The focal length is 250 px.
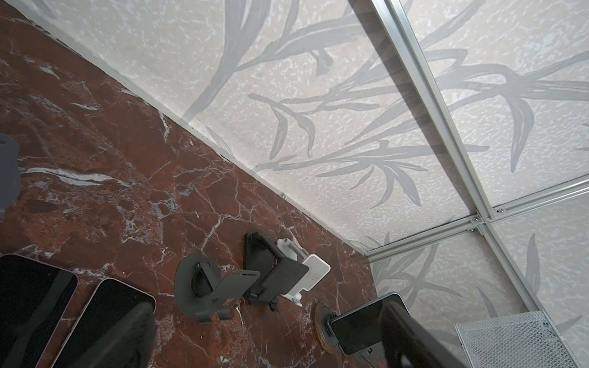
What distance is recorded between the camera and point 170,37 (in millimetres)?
393

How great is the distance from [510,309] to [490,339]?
0.104 m

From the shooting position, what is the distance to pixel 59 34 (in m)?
0.345

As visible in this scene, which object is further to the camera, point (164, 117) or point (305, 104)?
point (305, 104)

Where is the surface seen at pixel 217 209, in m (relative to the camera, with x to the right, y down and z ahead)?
(-0.147, 0.044, 0.461)

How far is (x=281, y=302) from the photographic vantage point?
0.501 meters

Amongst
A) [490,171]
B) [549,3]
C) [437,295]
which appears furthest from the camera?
[437,295]

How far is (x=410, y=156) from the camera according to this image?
0.654m

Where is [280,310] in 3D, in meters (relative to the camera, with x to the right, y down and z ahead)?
(-0.029, 0.225, 0.489)

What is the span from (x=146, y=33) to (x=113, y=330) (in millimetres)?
455

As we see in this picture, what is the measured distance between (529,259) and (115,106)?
103.2 centimetres

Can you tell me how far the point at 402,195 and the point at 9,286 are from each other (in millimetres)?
803

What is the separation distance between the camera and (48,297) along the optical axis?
0.224 m

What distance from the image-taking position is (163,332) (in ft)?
0.996

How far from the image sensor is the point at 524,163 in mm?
697

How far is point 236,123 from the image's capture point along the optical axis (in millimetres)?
530

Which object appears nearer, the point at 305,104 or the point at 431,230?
the point at 305,104

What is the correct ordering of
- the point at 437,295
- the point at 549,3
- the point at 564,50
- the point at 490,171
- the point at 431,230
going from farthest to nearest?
the point at 431,230 → the point at 437,295 → the point at 490,171 → the point at 564,50 → the point at 549,3

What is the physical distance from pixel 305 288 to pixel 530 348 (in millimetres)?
560

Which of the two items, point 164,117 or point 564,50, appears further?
point 564,50

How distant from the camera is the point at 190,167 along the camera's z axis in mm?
448

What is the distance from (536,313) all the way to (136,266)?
0.850 m

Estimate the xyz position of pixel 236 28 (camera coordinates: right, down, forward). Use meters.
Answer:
(-0.096, -0.239, 0.396)
